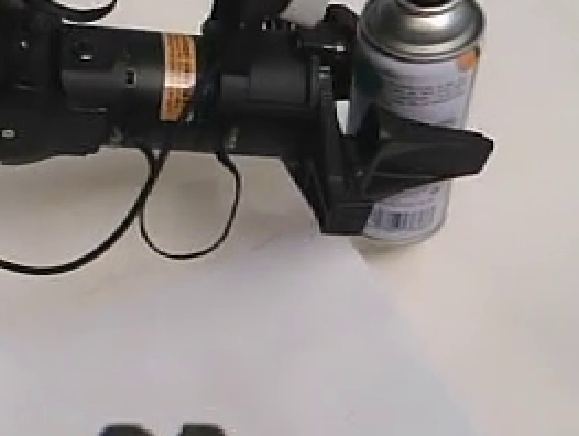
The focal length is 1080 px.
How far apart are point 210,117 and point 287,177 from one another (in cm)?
14.0

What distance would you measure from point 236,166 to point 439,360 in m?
0.18

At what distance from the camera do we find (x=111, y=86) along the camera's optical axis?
20.48 inches

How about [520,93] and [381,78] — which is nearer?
[381,78]

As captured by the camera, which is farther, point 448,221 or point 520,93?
point 520,93

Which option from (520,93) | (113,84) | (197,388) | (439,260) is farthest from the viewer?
(520,93)

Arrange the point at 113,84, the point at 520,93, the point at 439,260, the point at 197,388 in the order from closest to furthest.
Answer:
the point at 113,84 < the point at 197,388 < the point at 439,260 < the point at 520,93

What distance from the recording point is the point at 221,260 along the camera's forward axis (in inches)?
24.80

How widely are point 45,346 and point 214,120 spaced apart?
0.15 m

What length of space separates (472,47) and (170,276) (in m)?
0.20

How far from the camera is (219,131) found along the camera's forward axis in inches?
21.86

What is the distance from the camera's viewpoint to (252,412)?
56.3 cm

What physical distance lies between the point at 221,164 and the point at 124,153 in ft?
0.20

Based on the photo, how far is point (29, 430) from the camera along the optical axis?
54.4 centimetres

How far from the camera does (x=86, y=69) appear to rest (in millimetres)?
513

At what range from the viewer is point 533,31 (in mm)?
792

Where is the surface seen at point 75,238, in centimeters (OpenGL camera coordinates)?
(-12.6, -1.2, -63.3)

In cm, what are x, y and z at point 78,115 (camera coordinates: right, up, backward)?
(-10.3, 5.0, -52.5)

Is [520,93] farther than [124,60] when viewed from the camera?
Yes

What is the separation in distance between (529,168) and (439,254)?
0.10m

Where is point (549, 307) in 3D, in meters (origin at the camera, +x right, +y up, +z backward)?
(0.142, -0.050, -0.628)

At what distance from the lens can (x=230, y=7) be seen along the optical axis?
538 mm

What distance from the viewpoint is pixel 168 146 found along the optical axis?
1.847ft
